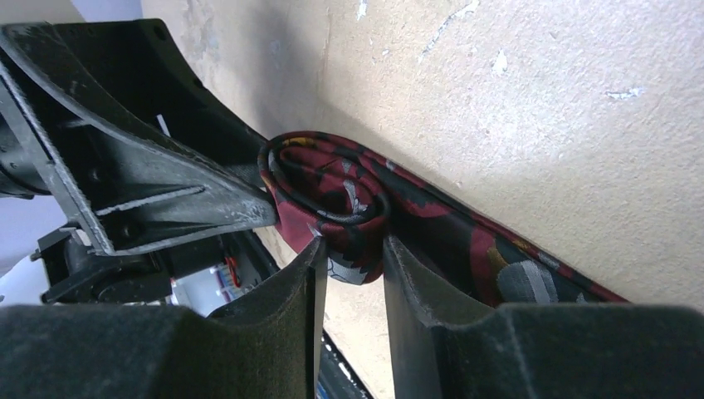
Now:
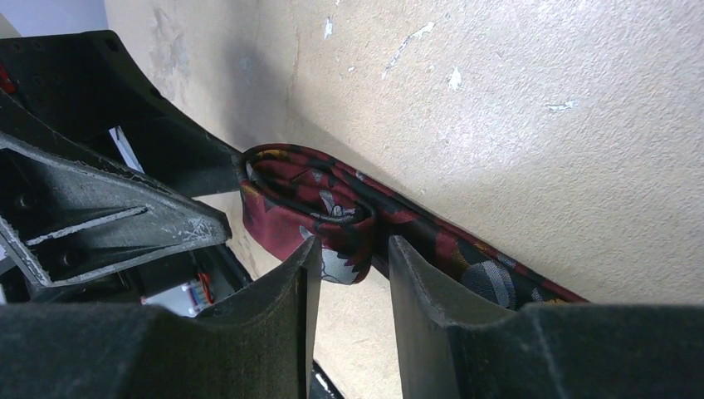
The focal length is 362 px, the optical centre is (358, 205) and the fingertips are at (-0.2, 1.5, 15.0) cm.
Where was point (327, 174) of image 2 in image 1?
[355, 164]
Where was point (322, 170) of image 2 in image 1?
[350, 159]
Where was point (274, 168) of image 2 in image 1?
[303, 156]
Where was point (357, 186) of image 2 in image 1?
[386, 177]
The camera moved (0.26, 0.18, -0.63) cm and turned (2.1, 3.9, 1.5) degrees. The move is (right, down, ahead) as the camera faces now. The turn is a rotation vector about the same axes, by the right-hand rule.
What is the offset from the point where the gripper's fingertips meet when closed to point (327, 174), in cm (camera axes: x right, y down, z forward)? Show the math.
Match in image 1: (355, 164)
Lens distortion: small
Without the rotation = (355, 164) rotated by (-2.1, -3.9, -1.5) degrees = (329, 178)
Disparity in y = 178 - 174 = 4 px, too small to triangulate
Estimated depth ≈ 17.3 cm
Right of the camera = (x - centre x) · depth / focal length = (327 - 358) · 17.3 / 362 = -1.5 cm
Down from the camera = (y - centre y) · depth / focal length = (174 - 205) · 17.3 / 362 = -1.5 cm
Offset = (right, down, depth) - fingertips = (-1.5, -1.5, 17.3) - (-0.2, 1.5, 15.0) = (-1.3, -3.0, 2.3) cm
Between the fingers? no
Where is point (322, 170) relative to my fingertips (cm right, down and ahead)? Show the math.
Match in image 1: (350, 159)
Lens distortion: small
Without the rotation = (350, 159) rotated by (-2.1, -3.9, -1.5) degrees = (324, 173)
Disparity in y = 173 - 170 = 3 px, too small to triangulate
Estimated depth ≈ 17.6 cm
Right of the camera = (x - centre x) · depth / focal length = (322 - 358) · 17.6 / 362 = -1.8 cm
Down from the camera = (y - centre y) · depth / focal length = (170 - 205) · 17.6 / 362 = -1.7 cm
Offset = (right, down, depth) - fingertips = (-1.8, -1.7, 17.6) - (-0.2, 1.5, 15.0) = (-1.6, -3.2, 2.6) cm
Between the fingers? no
